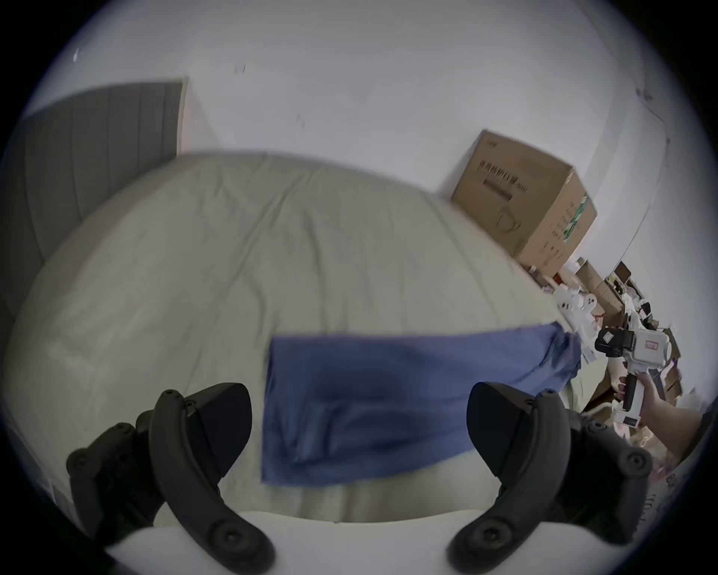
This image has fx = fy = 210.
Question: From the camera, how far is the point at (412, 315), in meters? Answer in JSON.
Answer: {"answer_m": 0.318}

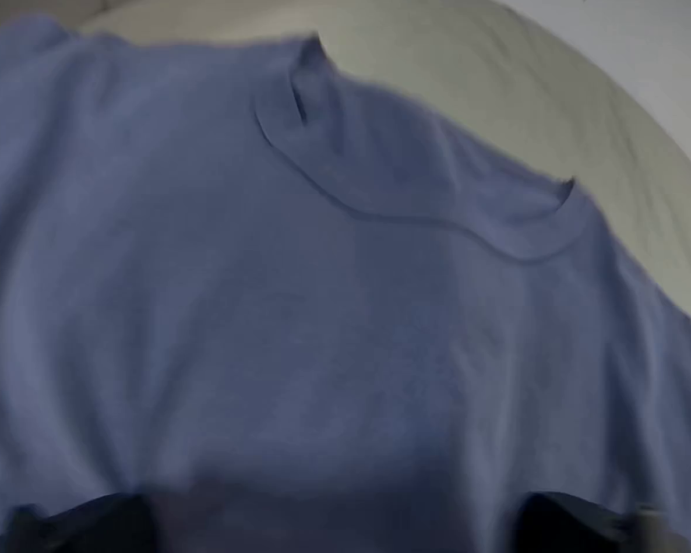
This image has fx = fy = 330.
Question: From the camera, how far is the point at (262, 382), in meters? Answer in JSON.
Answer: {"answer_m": 0.082}

